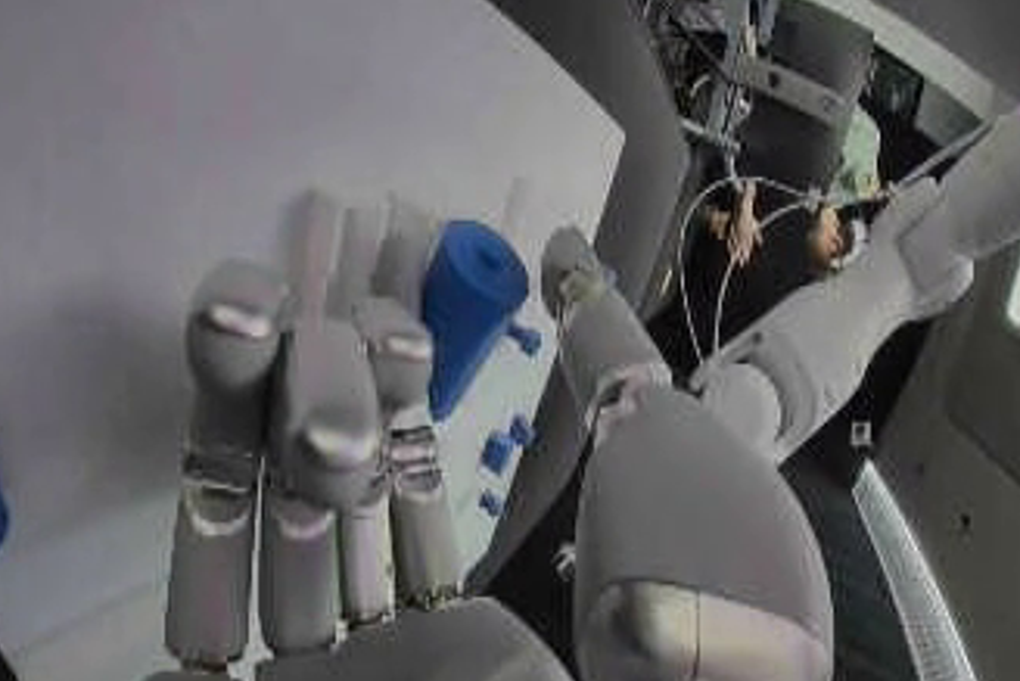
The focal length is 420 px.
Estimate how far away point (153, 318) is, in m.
0.089
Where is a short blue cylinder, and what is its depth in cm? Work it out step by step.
Pixel: (474, 284)
Edges: (424, 303), (496, 340)
Size in the image = √((496 - 424)² + (340 - 303)²) = 81 px
True size ≈ 2.8 cm
Depth = focal length · true size / size in the image = 420 · 2.8 / 81 = 14.5 cm
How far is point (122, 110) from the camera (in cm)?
6.5
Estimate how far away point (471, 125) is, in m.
0.159
